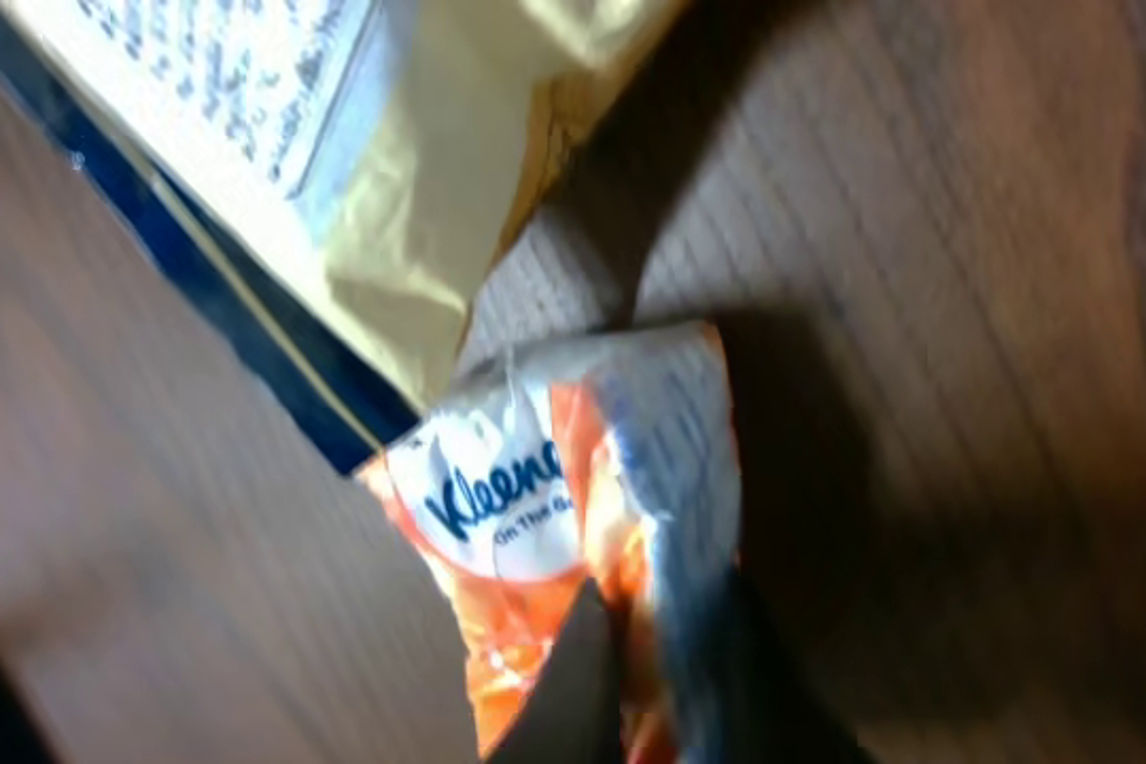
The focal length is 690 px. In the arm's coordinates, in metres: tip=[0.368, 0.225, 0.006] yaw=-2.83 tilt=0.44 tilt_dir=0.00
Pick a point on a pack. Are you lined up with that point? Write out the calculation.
Pack: at (531, 521)
Spot straight below the gripper: (689, 570)
Error right in the picture: about -0.015 m
Error up in the picture: about 0.016 m
Picture right, in the arm's axes = (cos(yaw), sin(yaw)) = (cos(-2.83), sin(-2.83)) = (-0.952, -0.307)
Picture up, in the arm's axes = (-sin(yaw), cos(yaw)) = (0.307, -0.952)
Move = error right * picture right + error up * picture up = -0.015 * (-0.952, -0.307) + 0.016 * (0.307, -0.952) = (0.019, -0.011) m
Target = tip + move = (0.368, 0.225) + (0.019, -0.011) = (0.387, 0.214) m
Distance to move = sqrt(0.019^2 + (-0.011)^2) = 0.022 m
Lined up (within 0.02 m)? 0.022 >= 0.02, so no
